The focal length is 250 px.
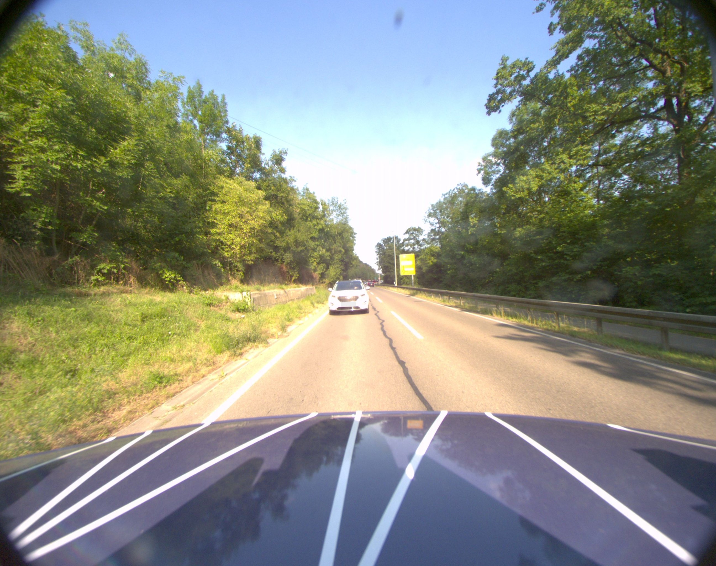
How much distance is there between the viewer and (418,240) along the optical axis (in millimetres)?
65223

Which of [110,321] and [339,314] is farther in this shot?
[339,314]

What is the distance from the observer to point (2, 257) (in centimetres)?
555

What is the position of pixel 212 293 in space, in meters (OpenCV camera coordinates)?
(-6.54, 0.35, 11.15)

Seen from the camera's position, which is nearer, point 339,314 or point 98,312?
point 98,312

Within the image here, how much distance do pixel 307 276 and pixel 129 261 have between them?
19.6 meters

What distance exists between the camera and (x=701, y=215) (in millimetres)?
8585

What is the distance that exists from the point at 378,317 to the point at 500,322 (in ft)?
15.8

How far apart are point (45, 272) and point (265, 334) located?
18.2ft

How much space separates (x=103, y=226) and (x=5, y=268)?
3.88m

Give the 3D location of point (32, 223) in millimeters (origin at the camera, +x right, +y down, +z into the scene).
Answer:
(-7697, -1468, 5912)

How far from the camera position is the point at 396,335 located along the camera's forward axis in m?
7.62

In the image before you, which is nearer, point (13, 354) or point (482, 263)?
point (13, 354)

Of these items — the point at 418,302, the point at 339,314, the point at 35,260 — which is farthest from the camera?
the point at 418,302

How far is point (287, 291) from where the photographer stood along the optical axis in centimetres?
1681

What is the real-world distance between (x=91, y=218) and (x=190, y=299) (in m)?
3.80

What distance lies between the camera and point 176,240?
1010 centimetres

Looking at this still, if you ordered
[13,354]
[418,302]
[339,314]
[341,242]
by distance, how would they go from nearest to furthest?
[13,354] → [339,314] → [418,302] → [341,242]

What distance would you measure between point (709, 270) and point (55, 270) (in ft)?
62.7

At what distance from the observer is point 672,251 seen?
26.2ft

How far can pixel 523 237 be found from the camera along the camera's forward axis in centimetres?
1306

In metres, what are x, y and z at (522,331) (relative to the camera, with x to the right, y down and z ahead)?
(5.05, 1.41, 7.78)

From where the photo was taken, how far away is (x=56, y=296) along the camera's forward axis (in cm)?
592
